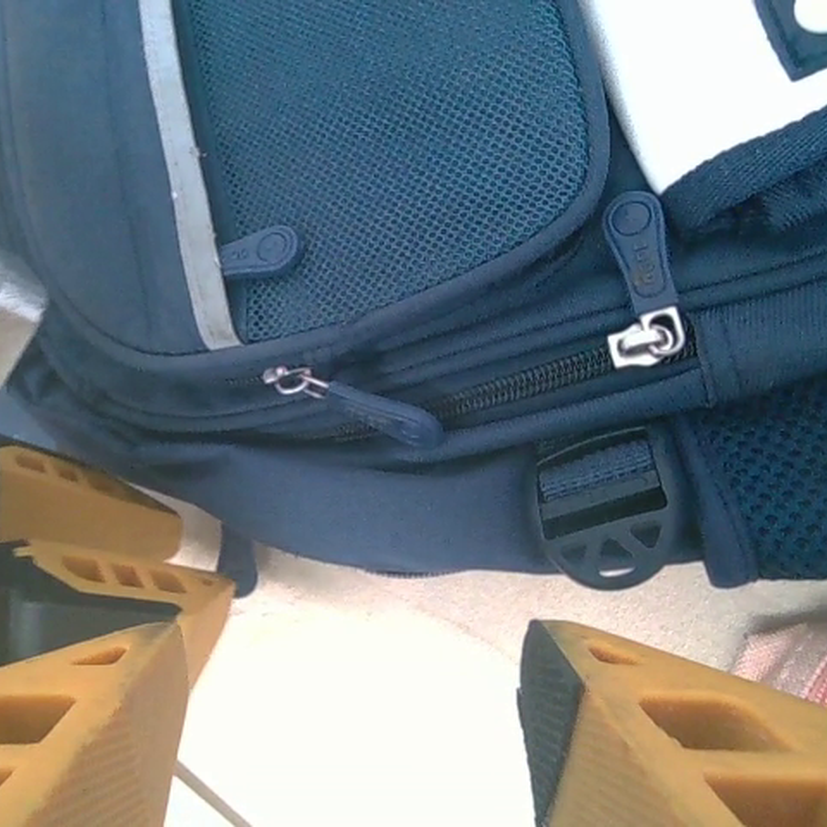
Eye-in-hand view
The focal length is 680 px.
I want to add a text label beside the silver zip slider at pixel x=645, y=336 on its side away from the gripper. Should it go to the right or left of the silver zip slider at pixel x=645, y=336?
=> Right.
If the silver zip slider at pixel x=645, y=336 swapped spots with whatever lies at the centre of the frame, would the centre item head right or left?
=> Right.
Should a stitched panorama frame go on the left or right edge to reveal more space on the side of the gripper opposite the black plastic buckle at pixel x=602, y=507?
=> Left.
